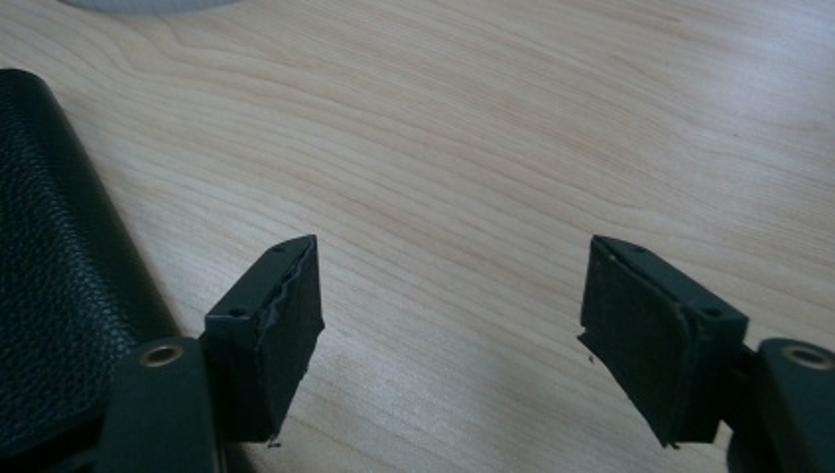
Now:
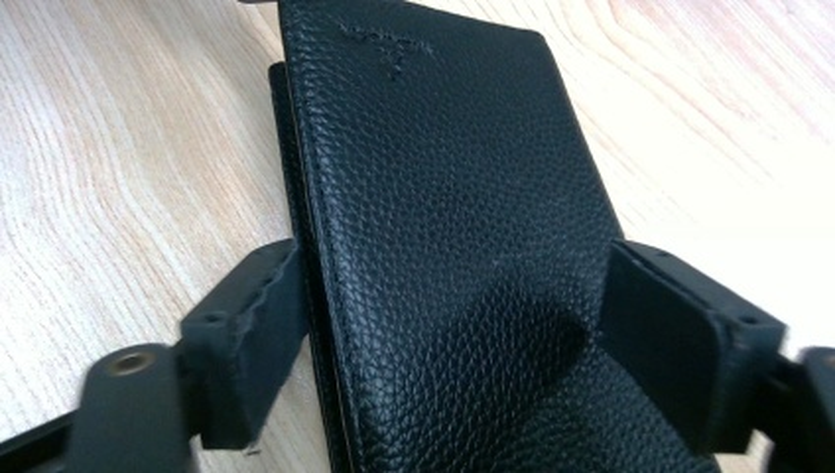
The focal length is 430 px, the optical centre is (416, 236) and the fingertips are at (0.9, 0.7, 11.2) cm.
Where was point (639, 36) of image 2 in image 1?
[204, 47]
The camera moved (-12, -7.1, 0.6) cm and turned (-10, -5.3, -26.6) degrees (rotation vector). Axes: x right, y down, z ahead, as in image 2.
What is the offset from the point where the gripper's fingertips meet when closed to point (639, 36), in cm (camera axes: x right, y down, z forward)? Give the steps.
Match in image 1: (204, 47)
Lens distortion: small
Without the rotation = (204, 47) rotated by (10, 5.3, 26.6) degrees = (361, -116)
Parallax in x = 361 - 639 = -278 px
Pixels from centre = 361 - 416 = -55 px
Depth = (focal length * move right - pixels from centre * move ahead) / parallax = (430 * (-12) - (-55) * 0.6) / (-278) = (-5160 - (-33)) / (-278) = -5127 / (-278) = 18.4 cm
Right of the camera = (x - centre x) * depth / focal length = (639 - 416) * 18.4 / 430 = 9.5 cm
Down from the camera = (y - centre y) * depth / focal length = (36 - 236) * 18.4 / 430 = -8.6 cm
Offset = (right, down, depth) - fingertips = (9.5, -8.6, 18.4) - (0.9, 0.7, 11.2) = (8.6, -9.3, 7.2) cm
If I closed now, would that point be between the fingertips? no
